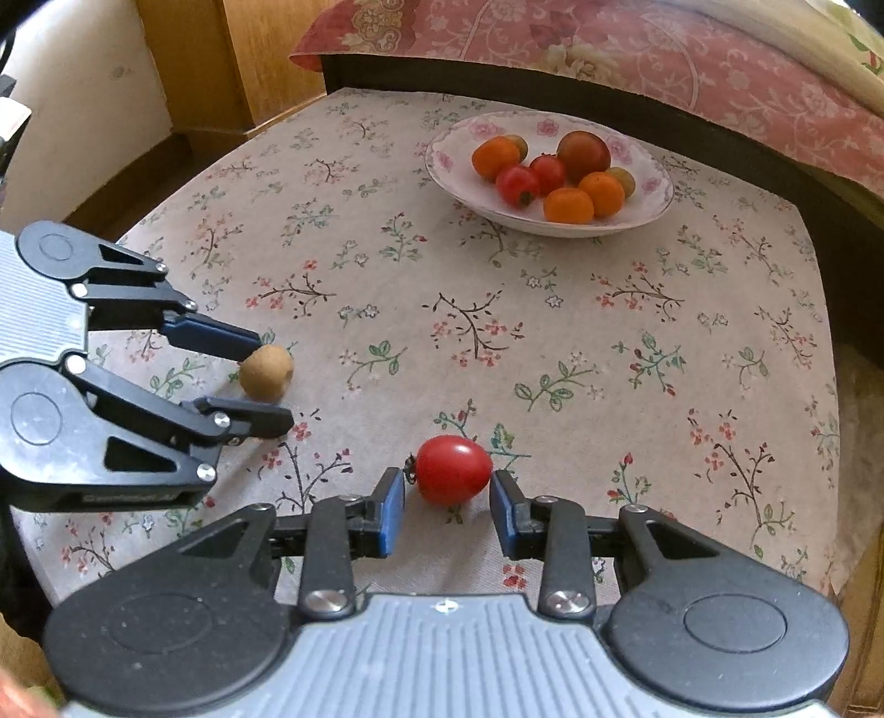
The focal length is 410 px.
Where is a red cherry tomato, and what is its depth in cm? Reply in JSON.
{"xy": [453, 470], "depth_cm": 13.7}
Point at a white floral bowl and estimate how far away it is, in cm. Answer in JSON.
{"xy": [657, 183], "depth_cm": 24.9}
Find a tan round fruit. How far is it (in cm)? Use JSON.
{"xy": [267, 371], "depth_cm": 18.6}
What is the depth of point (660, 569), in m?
0.061
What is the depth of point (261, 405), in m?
0.167
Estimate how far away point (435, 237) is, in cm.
26.2
